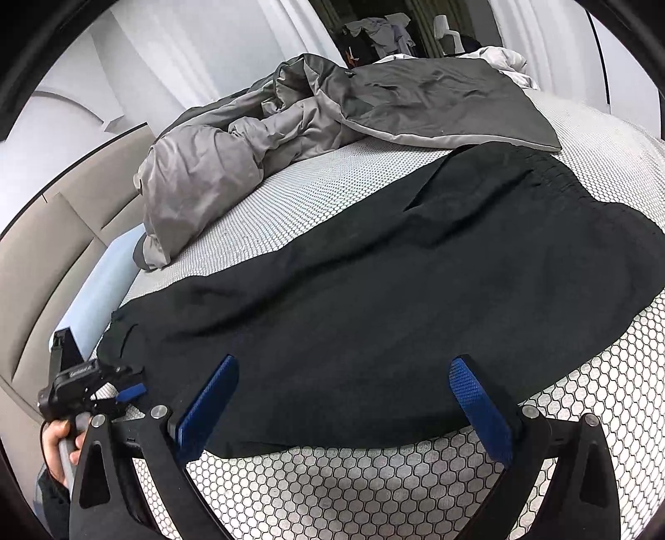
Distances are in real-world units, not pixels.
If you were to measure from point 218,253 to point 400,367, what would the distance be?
450mm

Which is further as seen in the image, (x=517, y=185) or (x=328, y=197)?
(x=328, y=197)

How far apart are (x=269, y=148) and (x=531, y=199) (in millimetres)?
673

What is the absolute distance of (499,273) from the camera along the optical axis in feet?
0.534

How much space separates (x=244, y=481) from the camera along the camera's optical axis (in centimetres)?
15.3

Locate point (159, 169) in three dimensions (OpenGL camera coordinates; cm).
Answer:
(-43.7, 27.8, -43.7)

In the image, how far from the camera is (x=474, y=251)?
187 millimetres

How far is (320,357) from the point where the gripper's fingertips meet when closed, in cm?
6.6

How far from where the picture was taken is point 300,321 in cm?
23.2

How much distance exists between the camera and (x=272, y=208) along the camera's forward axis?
521mm

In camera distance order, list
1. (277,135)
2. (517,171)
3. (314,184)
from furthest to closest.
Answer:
(277,135), (314,184), (517,171)

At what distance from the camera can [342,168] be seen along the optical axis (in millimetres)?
517

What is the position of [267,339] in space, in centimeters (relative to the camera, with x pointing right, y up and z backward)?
(-7.3, -5.1, -23.3)

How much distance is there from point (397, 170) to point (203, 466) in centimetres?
49.6

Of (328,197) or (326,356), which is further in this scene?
(328,197)

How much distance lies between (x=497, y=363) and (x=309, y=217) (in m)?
0.350

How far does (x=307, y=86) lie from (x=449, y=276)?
0.727 m

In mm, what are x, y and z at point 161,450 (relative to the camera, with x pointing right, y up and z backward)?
(-51, -46, -46)

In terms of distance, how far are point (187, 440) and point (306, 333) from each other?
161mm

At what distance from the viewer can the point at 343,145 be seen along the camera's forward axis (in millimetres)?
656

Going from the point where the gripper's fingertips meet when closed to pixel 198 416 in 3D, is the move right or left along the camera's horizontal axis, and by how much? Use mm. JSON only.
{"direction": "left", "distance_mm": 51}

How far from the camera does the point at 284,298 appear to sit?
0.869 feet

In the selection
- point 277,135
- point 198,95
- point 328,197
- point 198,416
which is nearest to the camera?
point 198,416

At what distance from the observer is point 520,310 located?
5.28 inches

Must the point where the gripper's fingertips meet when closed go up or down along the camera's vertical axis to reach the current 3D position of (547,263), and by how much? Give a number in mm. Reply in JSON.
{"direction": "up", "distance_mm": 53}

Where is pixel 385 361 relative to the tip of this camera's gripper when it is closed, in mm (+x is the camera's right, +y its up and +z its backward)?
(26, -13, -33)

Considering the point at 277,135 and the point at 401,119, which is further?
the point at 277,135
